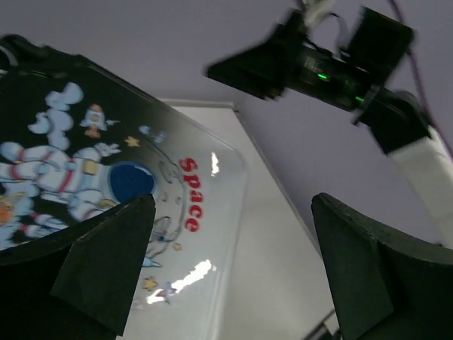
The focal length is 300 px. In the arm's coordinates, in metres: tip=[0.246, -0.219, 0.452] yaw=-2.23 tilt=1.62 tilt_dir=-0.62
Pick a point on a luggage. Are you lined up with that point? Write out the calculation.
Luggage: pixel (113, 175)
Spot straight below the gripper: (106, 311)
Error right in the picture ≈ -0.039 m, ignoring height (the point only appears right of the landing spot because of the viewpoint)
Error up in the picture ≈ 0.155 m
Picture right, in the arm's axes = (cos(yaw), sin(yaw)) = (cos(-2.23), sin(-2.23)) = (-0.612, -0.790)
Picture up, in the arm's axes = (-sin(yaw), cos(yaw)) = (0.790, -0.612)
Move = error right * picture right + error up * picture up = -0.039 * (-0.612, -0.790) + 0.155 * (0.790, -0.612) = (0.146, -0.064) m
New position = tip + move = (0.246, -0.219) + (0.146, -0.064) = (0.392, -0.283) m
Distance to move = sqrt(0.146^2 + (-0.064)^2) = 0.159 m
Lined up (within 0.02 m)? 0.159 >= 0.02, so no
